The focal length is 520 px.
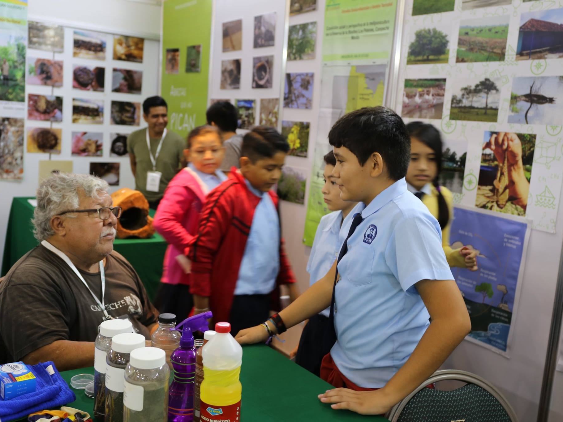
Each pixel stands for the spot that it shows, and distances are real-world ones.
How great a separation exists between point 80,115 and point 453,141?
4.36m

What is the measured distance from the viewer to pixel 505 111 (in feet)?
8.47

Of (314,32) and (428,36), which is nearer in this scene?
(428,36)

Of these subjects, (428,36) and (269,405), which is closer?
(269,405)

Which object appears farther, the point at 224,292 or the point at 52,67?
the point at 52,67

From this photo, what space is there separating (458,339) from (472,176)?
1.67 meters

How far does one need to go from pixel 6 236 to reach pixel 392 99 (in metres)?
3.71

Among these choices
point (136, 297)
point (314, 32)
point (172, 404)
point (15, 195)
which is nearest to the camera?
point (172, 404)

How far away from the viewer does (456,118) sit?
2.81 metres

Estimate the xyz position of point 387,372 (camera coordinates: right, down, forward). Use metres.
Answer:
(0.30, 0.46, 1.47)

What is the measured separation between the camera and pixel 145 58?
19.8 ft

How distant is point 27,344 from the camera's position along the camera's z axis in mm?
1597

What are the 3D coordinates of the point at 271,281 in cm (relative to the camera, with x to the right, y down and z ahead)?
(-5, 34, 250)

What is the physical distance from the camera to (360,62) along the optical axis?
11.3ft

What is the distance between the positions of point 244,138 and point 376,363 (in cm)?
140

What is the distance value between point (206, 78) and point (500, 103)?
10.7 feet

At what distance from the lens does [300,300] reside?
1.72 meters

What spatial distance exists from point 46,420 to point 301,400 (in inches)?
24.5

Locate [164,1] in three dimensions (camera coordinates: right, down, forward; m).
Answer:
(-1.35, -2.42, 5.95)

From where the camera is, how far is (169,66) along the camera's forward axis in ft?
19.3

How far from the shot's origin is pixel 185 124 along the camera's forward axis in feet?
18.4

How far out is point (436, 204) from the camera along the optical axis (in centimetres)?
249

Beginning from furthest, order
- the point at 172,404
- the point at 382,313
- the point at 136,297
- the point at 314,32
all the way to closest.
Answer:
1. the point at 314,32
2. the point at 136,297
3. the point at 382,313
4. the point at 172,404
